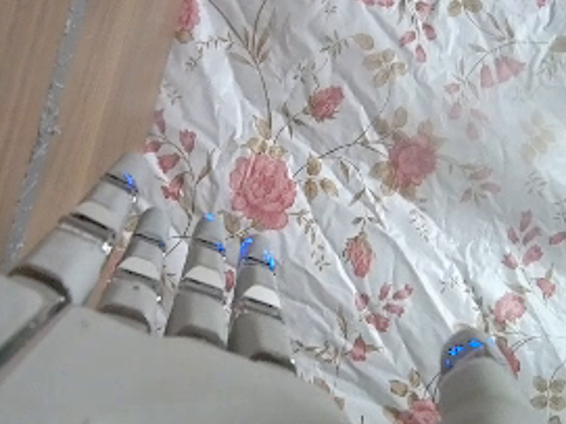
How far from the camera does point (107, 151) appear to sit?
38.0 cm

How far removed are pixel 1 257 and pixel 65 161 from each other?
0.080 metres

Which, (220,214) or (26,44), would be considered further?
(220,214)

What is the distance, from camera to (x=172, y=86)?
52.2 centimetres

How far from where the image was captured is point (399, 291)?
540mm

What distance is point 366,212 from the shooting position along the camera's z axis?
1.801 feet

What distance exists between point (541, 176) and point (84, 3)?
1.689 ft

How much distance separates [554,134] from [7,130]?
57.7 cm

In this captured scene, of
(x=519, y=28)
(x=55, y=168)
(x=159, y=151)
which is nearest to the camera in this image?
(x=55, y=168)

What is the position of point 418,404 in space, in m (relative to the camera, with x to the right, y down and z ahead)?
(0.152, 0.202, 0.538)

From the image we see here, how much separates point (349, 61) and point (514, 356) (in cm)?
36.2

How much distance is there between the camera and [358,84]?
0.546 meters

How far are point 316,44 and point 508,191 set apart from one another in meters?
0.271

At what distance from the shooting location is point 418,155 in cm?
55.6

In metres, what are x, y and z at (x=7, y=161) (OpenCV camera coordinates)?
(-0.135, -0.023, 0.219)

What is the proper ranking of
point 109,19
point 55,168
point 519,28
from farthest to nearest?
1. point 519,28
2. point 109,19
3. point 55,168

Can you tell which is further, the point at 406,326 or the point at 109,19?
the point at 406,326

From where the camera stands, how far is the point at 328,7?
0.542 meters

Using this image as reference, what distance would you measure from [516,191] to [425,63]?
17.3 centimetres

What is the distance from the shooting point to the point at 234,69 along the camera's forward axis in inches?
21.29

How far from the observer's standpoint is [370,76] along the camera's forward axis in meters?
0.546

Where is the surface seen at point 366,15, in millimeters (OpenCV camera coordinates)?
(92, -205, 548)
